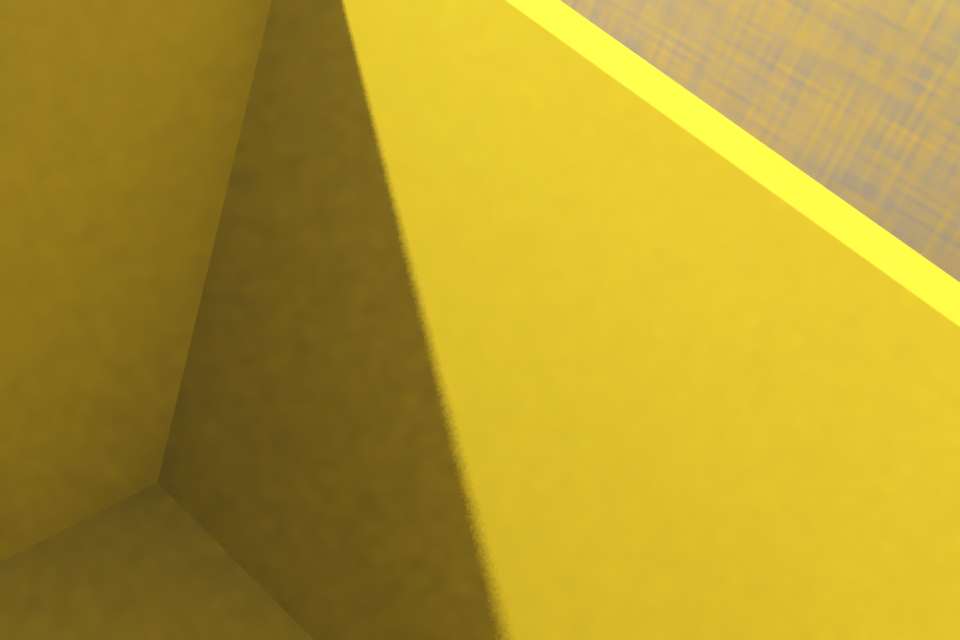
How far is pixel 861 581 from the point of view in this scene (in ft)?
0.829

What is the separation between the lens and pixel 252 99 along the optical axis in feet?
1.023

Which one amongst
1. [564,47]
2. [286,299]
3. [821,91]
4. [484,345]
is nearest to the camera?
[564,47]

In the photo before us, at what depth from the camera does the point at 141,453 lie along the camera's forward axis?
368mm

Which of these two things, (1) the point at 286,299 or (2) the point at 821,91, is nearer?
(1) the point at 286,299

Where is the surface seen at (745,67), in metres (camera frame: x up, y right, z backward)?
(0.116, 0.122, -0.716)

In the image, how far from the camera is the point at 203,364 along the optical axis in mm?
353

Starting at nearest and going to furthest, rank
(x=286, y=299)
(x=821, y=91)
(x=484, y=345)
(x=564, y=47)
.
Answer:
(x=564, y=47), (x=484, y=345), (x=286, y=299), (x=821, y=91)

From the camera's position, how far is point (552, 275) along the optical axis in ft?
0.901

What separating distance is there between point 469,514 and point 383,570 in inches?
1.34

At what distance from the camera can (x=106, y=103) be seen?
282mm

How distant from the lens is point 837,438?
0.247 m

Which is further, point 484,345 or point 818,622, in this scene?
point 484,345

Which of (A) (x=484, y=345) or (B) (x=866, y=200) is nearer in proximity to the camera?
(A) (x=484, y=345)

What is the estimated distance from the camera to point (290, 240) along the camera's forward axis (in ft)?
1.045

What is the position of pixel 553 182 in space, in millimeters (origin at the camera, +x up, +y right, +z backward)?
(24, 13, -268)

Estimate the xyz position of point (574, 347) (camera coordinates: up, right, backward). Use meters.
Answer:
(-0.005, 0.017, -0.277)

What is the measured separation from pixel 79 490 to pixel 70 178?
9.7cm

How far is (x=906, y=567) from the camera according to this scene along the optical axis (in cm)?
24.6

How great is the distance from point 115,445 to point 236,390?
1.30 inches

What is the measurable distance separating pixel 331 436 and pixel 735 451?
0.102 metres

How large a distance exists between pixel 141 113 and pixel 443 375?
0.075 metres
